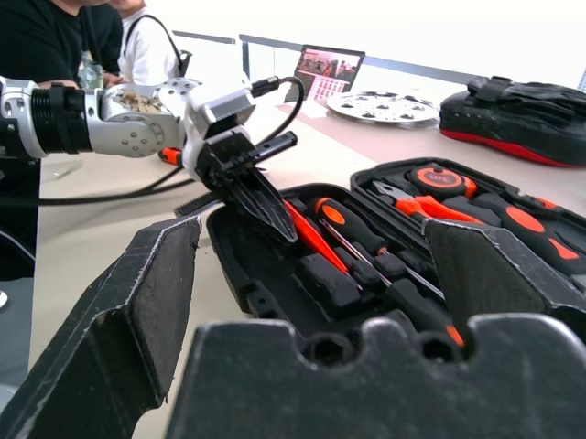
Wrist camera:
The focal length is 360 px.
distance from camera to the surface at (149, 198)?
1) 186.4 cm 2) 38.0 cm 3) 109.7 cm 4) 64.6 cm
2)
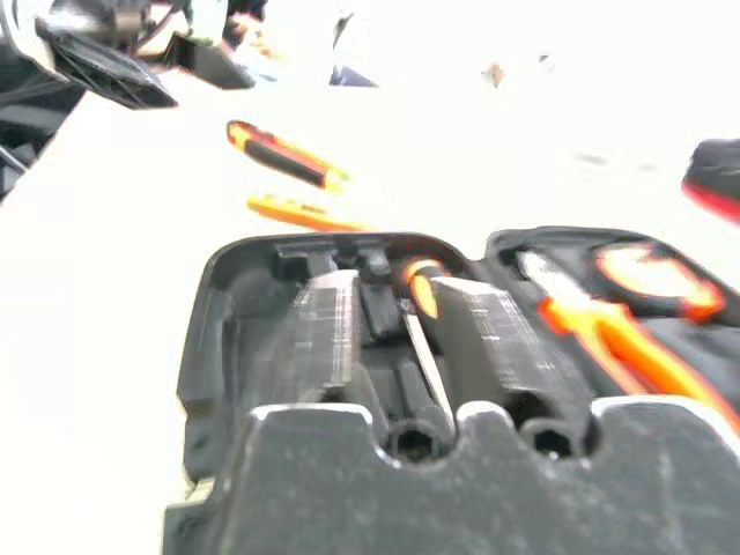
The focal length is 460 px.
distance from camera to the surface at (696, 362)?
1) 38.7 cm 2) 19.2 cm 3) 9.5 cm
2)
